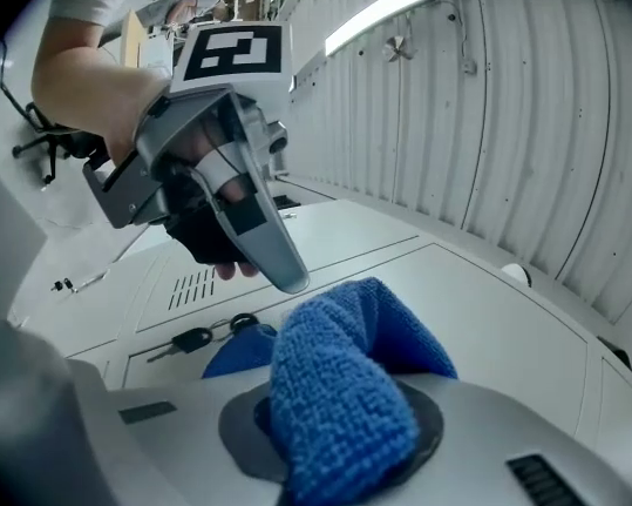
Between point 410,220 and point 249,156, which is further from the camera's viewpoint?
point 410,220

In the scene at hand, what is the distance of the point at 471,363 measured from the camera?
9.0cm

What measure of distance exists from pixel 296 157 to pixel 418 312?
421.1cm

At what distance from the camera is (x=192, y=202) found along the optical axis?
12.8 centimetres

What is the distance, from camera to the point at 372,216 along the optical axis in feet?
1.222

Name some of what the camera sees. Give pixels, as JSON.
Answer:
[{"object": "key", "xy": [190, 342]}]

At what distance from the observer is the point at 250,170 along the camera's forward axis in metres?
0.089

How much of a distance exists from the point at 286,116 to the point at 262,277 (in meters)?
4.697

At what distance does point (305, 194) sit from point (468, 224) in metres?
2.566

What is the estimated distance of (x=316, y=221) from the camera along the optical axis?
0.364m

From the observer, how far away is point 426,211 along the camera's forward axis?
1.319 metres

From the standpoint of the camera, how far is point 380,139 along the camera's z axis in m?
1.548

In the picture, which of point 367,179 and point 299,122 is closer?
point 367,179

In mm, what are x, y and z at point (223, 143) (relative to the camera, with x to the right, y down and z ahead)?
(-51, -59, 84)

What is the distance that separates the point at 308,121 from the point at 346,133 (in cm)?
118.2

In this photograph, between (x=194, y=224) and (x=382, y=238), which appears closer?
(x=194, y=224)

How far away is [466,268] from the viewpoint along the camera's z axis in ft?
0.617

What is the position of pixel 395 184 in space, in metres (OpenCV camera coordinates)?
(0.758, -0.672, 1.561)
